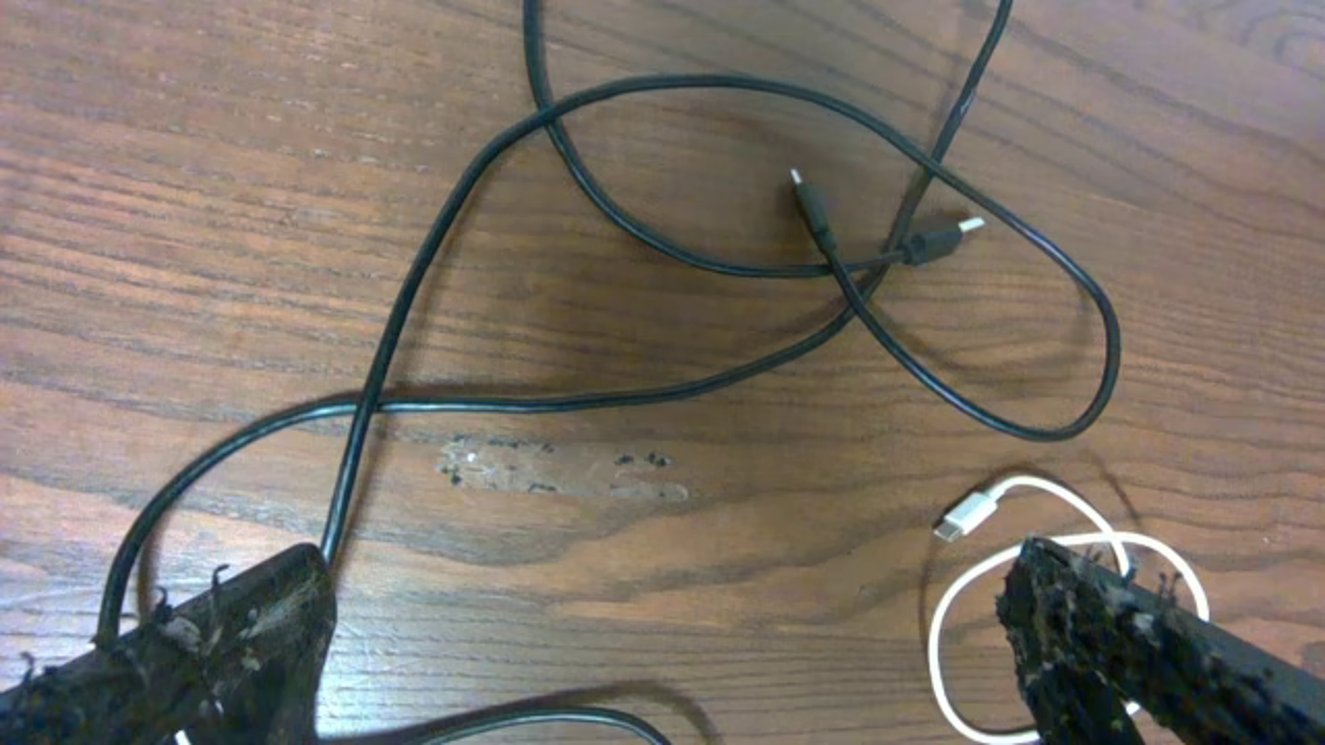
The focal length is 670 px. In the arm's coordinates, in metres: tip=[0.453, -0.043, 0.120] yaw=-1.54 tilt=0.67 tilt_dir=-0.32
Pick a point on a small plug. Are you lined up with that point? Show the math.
Small plug: pixel (932, 245)
Where the gripper would land, going straight down: (552, 551)
Error right in the image ≈ 0.140 m
Error up in the image ≈ 0.113 m
Image right, in the arm's axes = (cos(yaw), sin(yaw)) = (cos(-1.54), sin(-1.54)) = (0.031, -1.000)
Image up, in the arm's axes = (-sin(yaw), cos(yaw)) = (1.000, 0.031)
Move = error right · image right + error up · image up = 0.140 · (0.031, -1.000) + 0.113 · (1.000, 0.031) = (0.117, -0.136) m
Goal = tip + move = (0.453, -0.043) + (0.117, -0.136) = (0.570, -0.179) m
Distance to move = √(0.117² + (-0.136)²) = 0.179 m
Lined up (within 0.02 m)? 0.179 ≥ 0.02, so no
